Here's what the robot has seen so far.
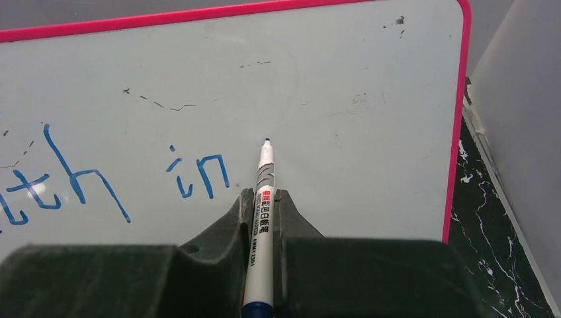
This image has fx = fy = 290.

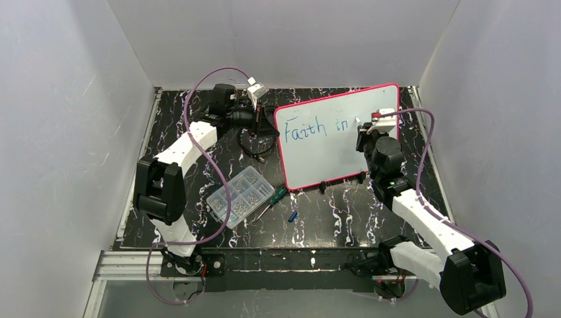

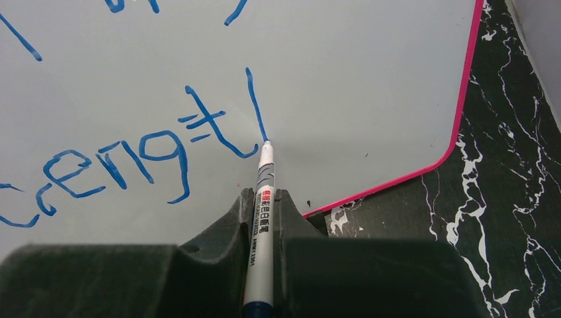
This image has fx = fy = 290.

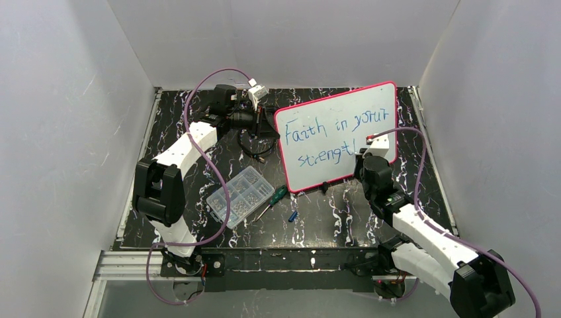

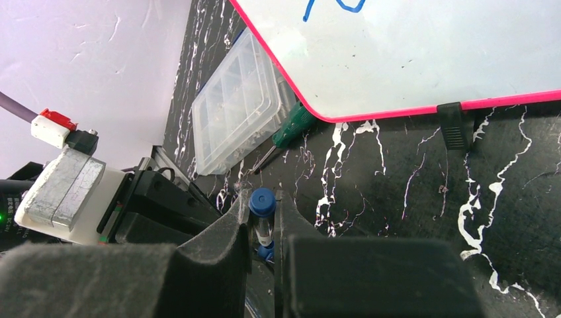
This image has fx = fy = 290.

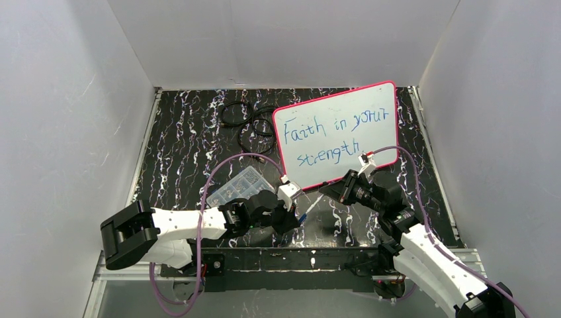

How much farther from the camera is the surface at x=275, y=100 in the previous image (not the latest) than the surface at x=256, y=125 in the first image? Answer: 12.5 cm
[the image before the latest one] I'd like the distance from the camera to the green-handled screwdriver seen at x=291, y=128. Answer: around 31.5 cm
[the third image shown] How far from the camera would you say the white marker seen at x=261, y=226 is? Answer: around 10.0 cm
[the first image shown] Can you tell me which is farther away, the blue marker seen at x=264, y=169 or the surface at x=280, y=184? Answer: the surface at x=280, y=184
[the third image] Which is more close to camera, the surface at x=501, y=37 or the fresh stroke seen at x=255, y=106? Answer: the fresh stroke seen at x=255, y=106
